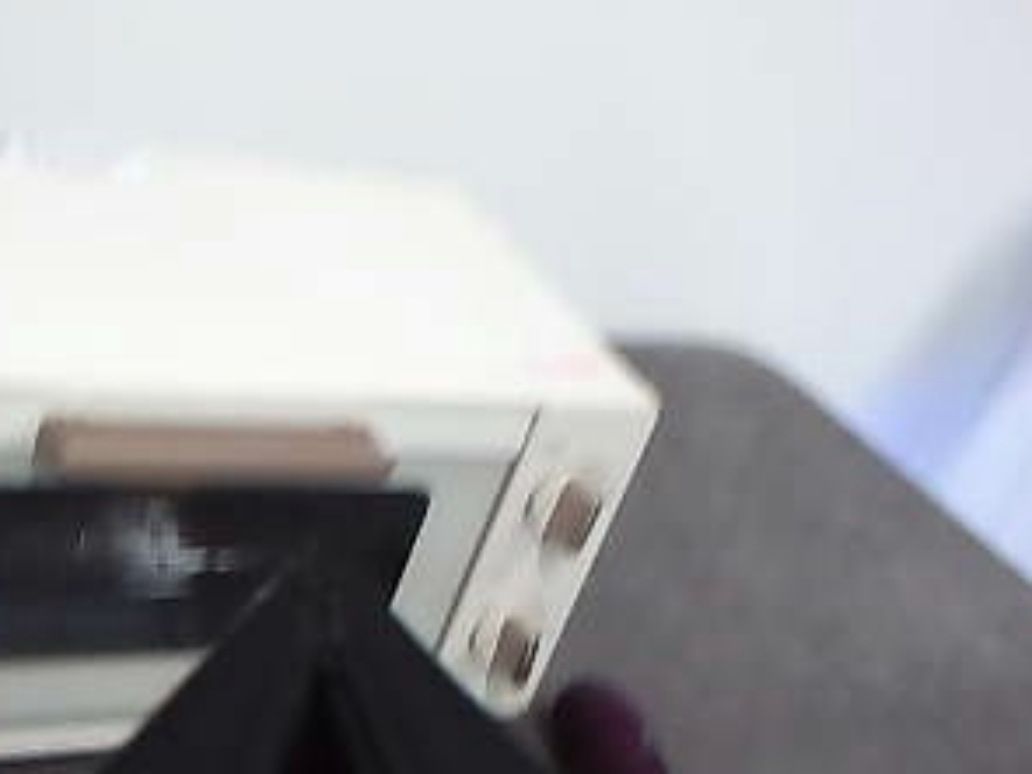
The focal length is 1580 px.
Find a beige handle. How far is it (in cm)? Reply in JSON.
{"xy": [117, 453], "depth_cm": 55.9}
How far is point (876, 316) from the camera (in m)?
1.384
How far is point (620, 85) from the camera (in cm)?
111.5
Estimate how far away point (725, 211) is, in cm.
123.0
